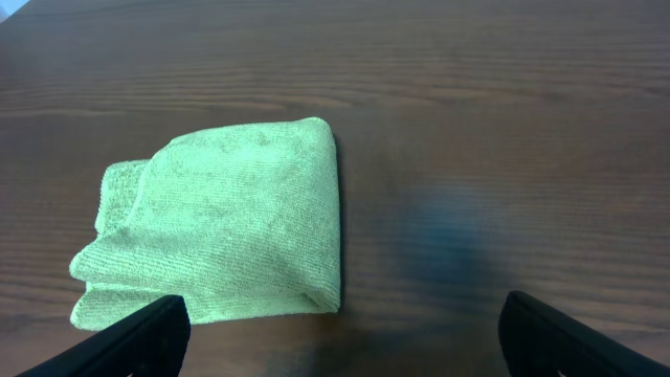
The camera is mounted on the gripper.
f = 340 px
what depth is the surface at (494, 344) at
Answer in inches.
7.0 in.

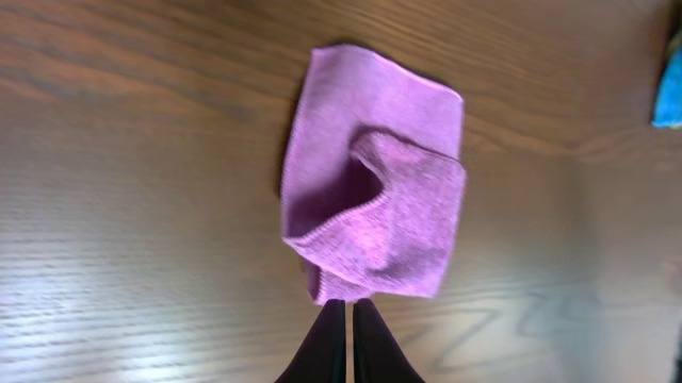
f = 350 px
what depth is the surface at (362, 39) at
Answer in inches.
10.2 in.

